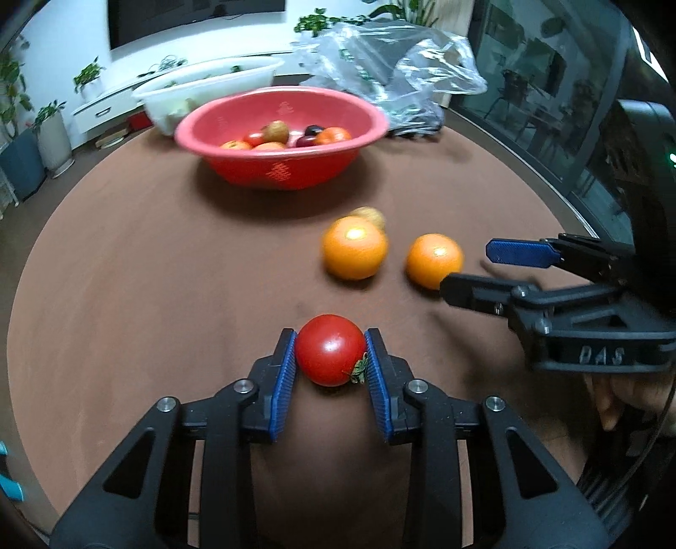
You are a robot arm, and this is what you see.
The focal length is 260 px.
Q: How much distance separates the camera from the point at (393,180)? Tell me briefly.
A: About 24.5 cm.
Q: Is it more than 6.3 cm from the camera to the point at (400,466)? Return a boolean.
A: true
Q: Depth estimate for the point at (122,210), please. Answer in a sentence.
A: Its depth is about 19.4 cm.
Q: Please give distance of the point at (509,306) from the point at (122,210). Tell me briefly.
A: Around 31.1 cm, point to point.
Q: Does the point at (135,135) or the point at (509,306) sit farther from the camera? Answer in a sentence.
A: The point at (135,135) is more distant.
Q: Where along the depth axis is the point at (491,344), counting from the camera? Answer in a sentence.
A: It's 14.5 cm away.
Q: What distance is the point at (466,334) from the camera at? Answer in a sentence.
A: It's about 14.9 cm away.
